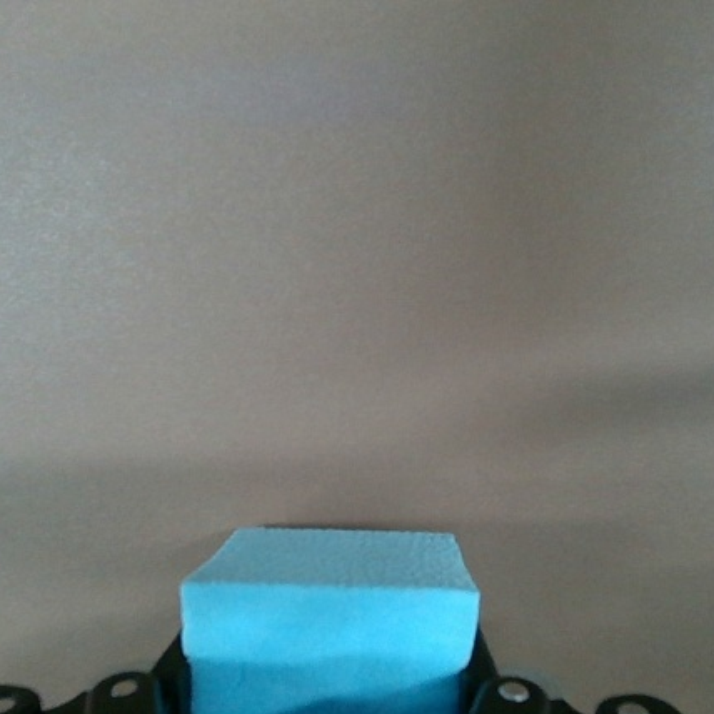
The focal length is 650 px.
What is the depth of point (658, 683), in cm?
18.6
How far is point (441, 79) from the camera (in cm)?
16.4
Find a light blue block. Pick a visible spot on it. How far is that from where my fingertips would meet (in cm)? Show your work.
Where the fingertips would meet: at (336, 652), depth ≈ 16.4 cm
Light blue block: at (329, 641), depth ≈ 12.3 cm
Ahead = object depth − fingertip depth = 12.3 − 16.4 = -4.1 cm
Right of the fingertips ≈ 0.1 cm
Down from the fingertips ≈ -1.8 cm
Total distance = √(ahead² + right² + down²) = √((-4.1)² + 0.1² + (-1.8)²) = 4.5 cm
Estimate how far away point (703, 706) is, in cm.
18.7
